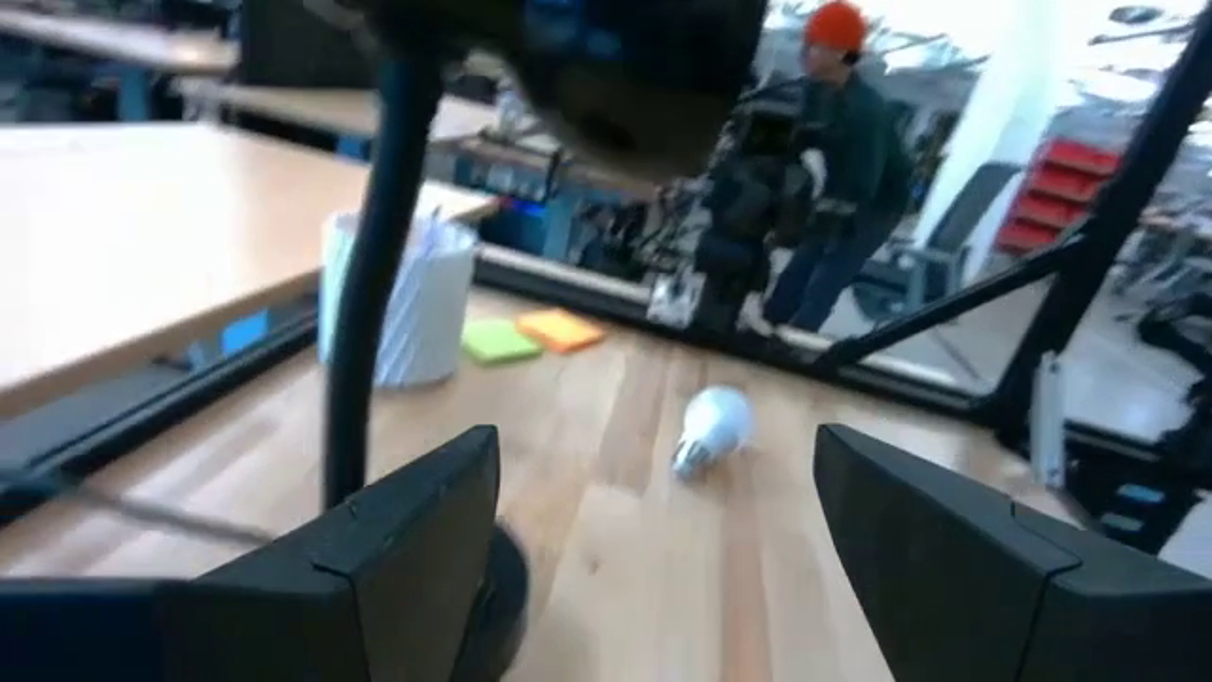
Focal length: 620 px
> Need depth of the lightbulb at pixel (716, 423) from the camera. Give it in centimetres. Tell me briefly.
From the viewpoint of this photo, the lightbulb at pixel (716, 423) is 50.3 cm away.
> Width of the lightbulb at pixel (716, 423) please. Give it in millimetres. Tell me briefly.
The lightbulb at pixel (716, 423) is approximately 53 mm in width.
